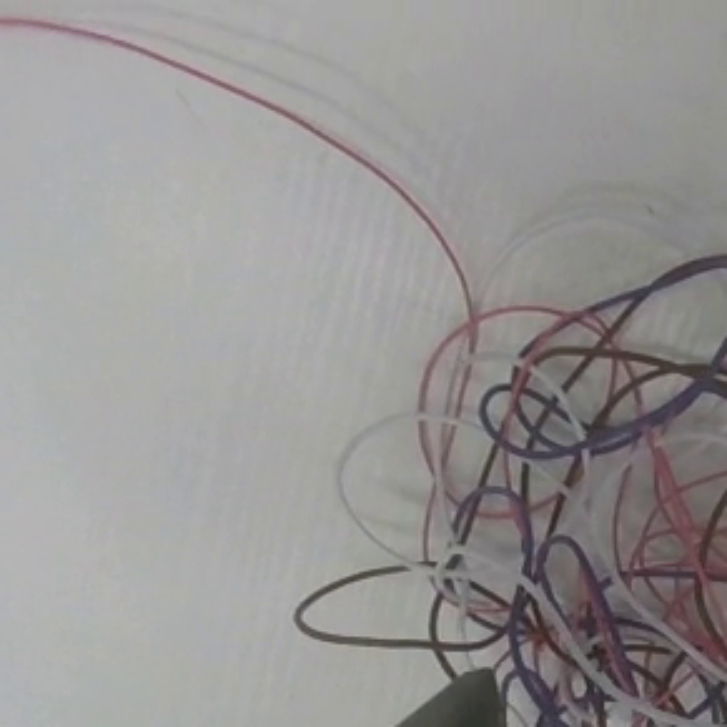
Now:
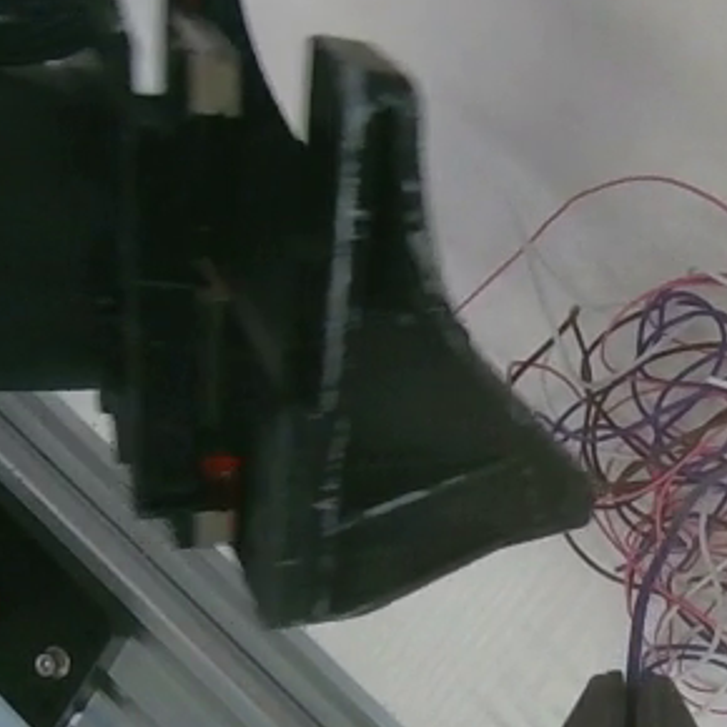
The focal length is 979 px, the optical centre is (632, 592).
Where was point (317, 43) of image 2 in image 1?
moved
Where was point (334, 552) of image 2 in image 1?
moved
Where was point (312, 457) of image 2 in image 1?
moved
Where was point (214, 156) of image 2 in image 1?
moved
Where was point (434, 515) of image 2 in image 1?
moved
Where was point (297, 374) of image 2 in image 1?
moved
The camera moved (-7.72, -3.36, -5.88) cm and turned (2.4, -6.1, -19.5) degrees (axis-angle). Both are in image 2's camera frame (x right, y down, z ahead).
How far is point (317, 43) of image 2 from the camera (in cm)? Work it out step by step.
Same point in image 1: it moved, so can't triangulate
Estimated depth ≈ 13.5 cm
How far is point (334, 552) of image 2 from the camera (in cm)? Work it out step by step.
Same point in image 1: it moved, so can't triangulate
Estimated depth ≈ 18.5 cm
